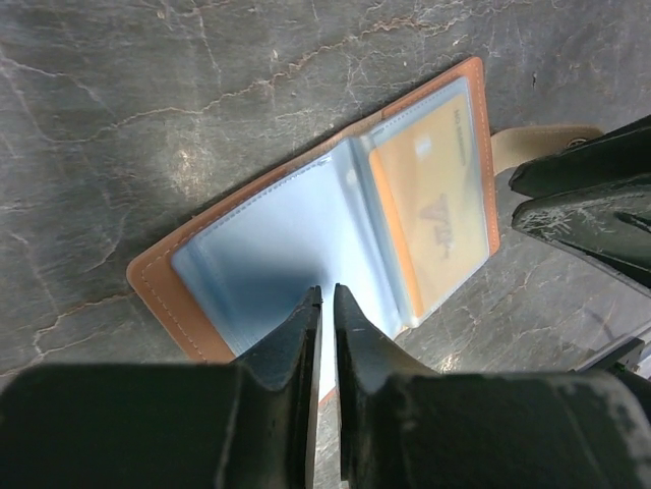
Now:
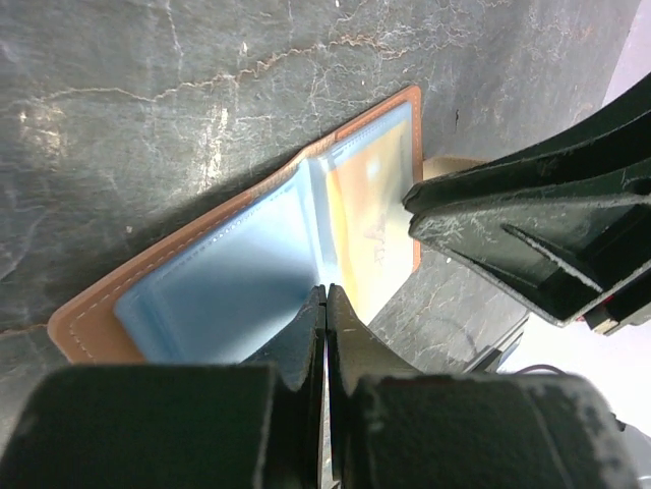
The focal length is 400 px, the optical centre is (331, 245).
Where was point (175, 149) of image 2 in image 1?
[224, 149]
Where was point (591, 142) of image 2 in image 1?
out of view
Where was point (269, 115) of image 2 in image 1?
[306, 109]
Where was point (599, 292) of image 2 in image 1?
out of view
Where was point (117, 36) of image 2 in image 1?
[166, 67]
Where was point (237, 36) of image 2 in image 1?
[267, 46]
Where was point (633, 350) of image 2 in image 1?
out of view
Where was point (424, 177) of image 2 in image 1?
[495, 149]
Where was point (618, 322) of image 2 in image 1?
out of view
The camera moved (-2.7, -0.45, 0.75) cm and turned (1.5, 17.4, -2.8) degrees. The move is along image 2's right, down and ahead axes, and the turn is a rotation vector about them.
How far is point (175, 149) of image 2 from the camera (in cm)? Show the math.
Match in image 1: (224, 149)
Lens distortion: small
Without the rotation = (224, 149) rotated by (-1.5, -17.4, 2.8) degrees = (84, 138)
Parallax in x = 84 − 175 = -91 px
Pixels from centre = 84 − 331 = -247 px
Depth = (focal length × move right − pixels from centre × move ahead) ÷ parallax = (400 × (-2.7) − (-247) × 0.75) ÷ (-91) = (-1080 − (-185.25)) ÷ (-91) = -894.75 ÷ (-91) = 9.8 cm
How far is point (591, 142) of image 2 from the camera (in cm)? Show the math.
Match in image 1: out of view, so can't triangulate
Depth ≈ 16.5 cm
